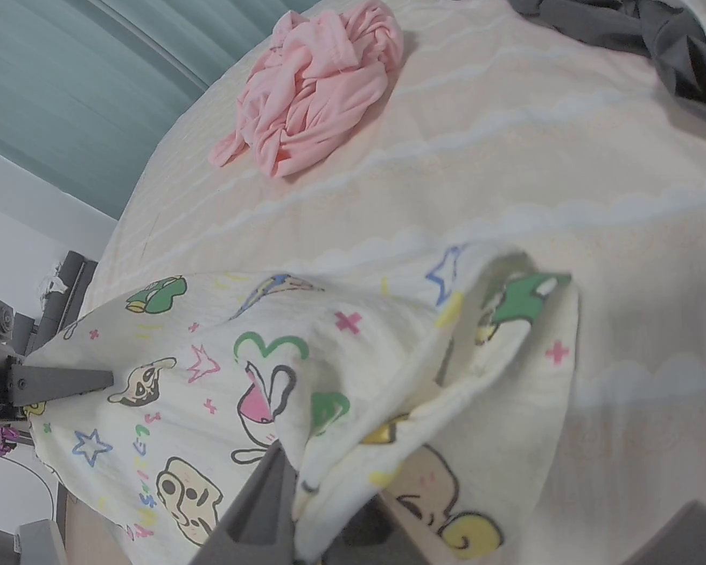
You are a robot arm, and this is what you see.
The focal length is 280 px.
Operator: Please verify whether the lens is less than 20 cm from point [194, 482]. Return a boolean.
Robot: True
